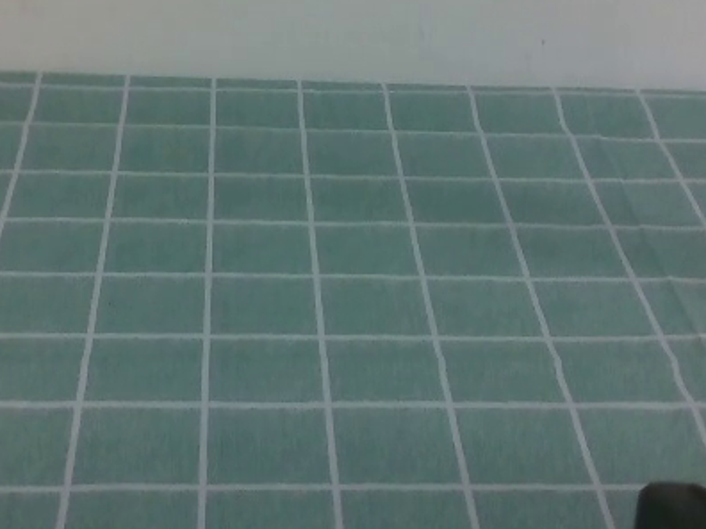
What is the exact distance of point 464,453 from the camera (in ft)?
1.365

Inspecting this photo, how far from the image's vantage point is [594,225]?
546 millimetres

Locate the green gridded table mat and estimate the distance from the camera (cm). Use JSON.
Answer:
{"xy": [271, 383], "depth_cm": 43.7}

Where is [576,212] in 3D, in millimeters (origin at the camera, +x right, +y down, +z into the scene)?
(113, -26, 554)

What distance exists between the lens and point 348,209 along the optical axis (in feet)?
1.774

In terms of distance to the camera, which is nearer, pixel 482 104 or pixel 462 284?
pixel 462 284

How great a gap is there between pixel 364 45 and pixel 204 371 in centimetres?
27.0

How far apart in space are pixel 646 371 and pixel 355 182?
0.179 metres

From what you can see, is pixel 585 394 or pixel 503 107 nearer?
pixel 585 394

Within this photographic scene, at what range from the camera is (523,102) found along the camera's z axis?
2.106 ft

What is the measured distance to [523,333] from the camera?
47.5 cm

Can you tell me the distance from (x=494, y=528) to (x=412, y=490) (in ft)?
0.106

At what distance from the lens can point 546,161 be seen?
0.592 m

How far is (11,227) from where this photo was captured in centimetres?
50.7

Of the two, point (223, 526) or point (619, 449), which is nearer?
point (223, 526)

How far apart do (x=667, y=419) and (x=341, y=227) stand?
17.7 cm

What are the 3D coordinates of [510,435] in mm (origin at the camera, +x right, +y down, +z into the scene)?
(62, 67, 426)

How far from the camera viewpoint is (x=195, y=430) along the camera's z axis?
1.355ft
